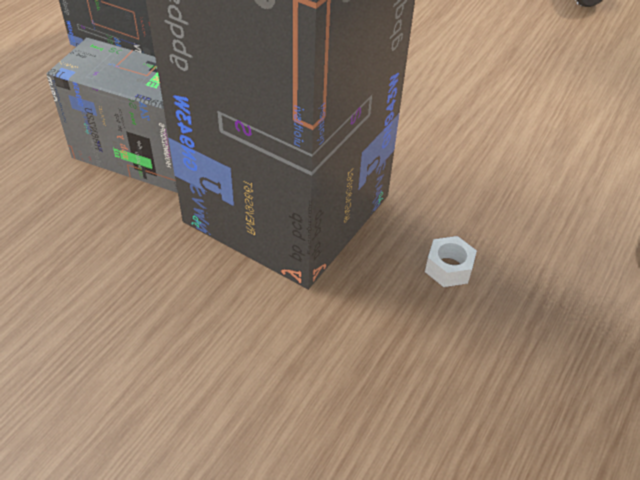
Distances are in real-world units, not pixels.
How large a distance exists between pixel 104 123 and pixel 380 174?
0.424 feet

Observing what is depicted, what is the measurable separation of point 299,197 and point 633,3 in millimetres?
328

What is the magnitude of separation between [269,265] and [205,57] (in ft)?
0.330

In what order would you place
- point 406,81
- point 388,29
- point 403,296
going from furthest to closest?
point 406,81
point 403,296
point 388,29

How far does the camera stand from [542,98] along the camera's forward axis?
411mm

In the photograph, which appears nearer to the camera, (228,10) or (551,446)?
(228,10)

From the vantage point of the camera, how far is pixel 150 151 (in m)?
0.338

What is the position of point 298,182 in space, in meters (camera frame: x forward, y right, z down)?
(0.271, -0.008, -0.021)

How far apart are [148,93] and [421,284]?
0.146 m

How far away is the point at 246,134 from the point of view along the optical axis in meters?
0.270

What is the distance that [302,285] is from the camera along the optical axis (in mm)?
315

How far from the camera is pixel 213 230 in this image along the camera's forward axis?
32.8cm

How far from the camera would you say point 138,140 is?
13.21 inches

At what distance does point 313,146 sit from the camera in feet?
0.836

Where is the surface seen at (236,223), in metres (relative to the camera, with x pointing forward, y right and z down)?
(0.314, -0.036, -0.007)

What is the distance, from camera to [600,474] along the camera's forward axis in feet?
0.867

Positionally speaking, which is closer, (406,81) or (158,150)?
(158,150)
